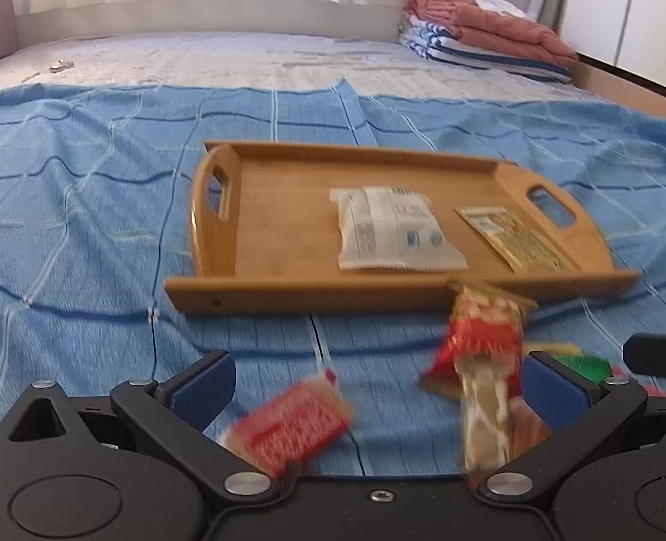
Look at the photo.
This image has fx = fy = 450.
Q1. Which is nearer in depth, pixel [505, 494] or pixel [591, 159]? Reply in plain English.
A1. Pixel [505, 494] and pixel [591, 159] differ in depth, and the closer of them is pixel [505, 494].

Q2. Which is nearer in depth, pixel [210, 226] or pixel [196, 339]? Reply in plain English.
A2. Pixel [210, 226] and pixel [196, 339] differ in depth, and the closer of them is pixel [196, 339].

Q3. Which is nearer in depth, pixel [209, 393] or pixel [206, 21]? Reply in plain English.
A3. Pixel [209, 393] and pixel [206, 21] differ in depth, and the closer of them is pixel [209, 393].

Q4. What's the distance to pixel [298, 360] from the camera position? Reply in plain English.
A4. The camera sees pixel [298, 360] at a depth of 25.3 centimetres.

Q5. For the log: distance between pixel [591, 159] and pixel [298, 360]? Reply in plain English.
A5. Taking depth into account, pixel [591, 159] and pixel [298, 360] are 56.8 centimetres apart.

